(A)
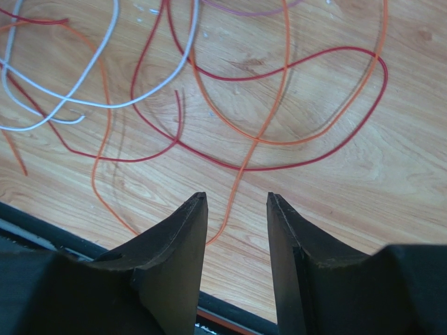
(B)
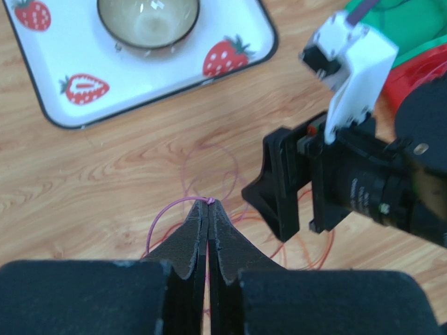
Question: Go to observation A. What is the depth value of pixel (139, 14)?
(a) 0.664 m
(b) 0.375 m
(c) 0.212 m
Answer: c

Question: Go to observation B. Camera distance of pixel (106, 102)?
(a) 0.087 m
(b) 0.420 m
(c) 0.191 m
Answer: b

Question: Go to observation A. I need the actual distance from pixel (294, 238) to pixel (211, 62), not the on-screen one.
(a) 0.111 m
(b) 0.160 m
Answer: b

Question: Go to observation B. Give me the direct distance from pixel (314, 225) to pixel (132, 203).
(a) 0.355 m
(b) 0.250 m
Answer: b

